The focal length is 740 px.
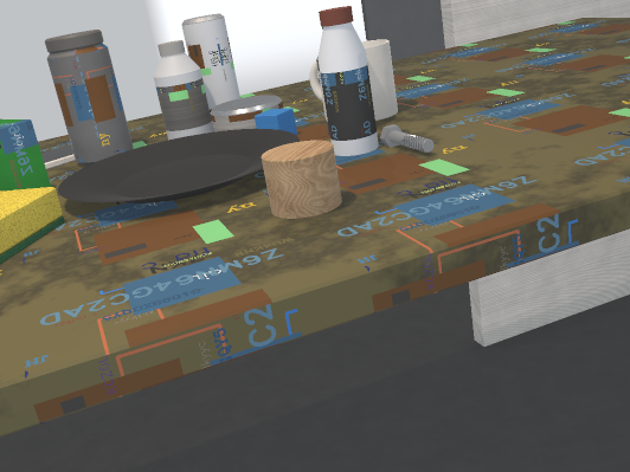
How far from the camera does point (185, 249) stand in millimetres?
526

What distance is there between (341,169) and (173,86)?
0.977 ft

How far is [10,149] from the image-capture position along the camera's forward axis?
2.355 feet

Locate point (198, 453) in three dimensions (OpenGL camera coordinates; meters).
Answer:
(-0.299, -0.558, -1.890)

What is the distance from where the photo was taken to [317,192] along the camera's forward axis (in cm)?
54.1

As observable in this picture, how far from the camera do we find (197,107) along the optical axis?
0.869 metres

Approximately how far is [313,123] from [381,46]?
121mm

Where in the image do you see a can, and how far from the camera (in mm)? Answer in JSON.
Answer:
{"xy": [212, 57], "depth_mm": 895}

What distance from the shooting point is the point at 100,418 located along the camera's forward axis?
2125 mm

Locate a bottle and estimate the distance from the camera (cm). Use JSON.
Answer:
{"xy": [346, 84], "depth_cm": 66.9}

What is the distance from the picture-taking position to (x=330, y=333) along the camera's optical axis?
238.3 centimetres

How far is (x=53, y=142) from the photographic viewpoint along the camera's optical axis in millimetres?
1026

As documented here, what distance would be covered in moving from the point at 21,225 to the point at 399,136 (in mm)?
335

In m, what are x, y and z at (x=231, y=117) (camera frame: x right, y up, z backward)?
(-0.093, 0.133, -0.825)

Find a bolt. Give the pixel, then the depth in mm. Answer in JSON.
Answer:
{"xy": [400, 138], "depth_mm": 674}

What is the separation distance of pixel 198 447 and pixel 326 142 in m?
1.519

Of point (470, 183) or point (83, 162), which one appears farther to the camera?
point (83, 162)

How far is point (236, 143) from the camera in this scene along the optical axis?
777 millimetres
